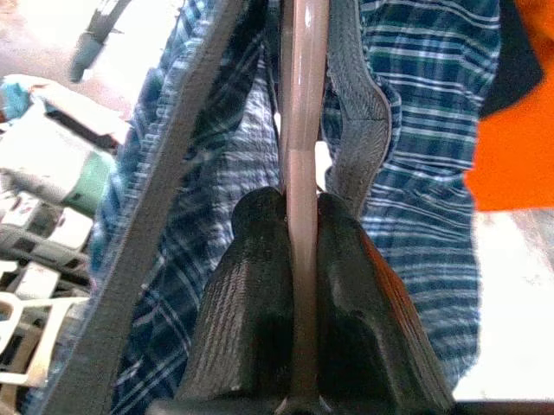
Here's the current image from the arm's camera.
distance camera the spot at (391, 270)
Answer:
66 millimetres
What's the distance from my viewpoint to the spot at (343, 60)?
Answer:
112 millimetres
the depth at the spot at (299, 333)?
Answer:
65 millimetres
Need depth of the spot at (241, 219) from the camera.
Answer:
77 millimetres
How far into the scene is the spot at (226, 256), counting from the camera?
Answer:
68 millimetres
Can you tell how far the spot at (109, 268) is from the camera?
Answer:
87 millimetres
